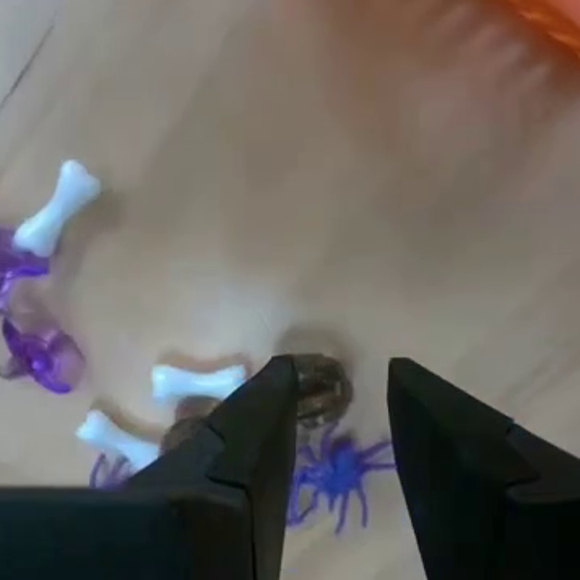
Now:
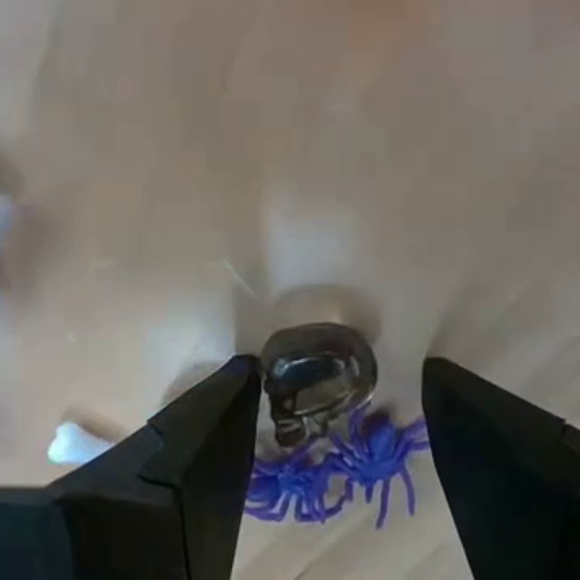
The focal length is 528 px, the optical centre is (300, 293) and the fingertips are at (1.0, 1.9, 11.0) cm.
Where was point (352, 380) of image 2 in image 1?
[332, 398]
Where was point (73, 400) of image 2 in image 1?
[109, 391]
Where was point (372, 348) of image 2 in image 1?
[350, 380]
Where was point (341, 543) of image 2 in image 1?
[310, 549]
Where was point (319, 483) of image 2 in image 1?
[294, 490]
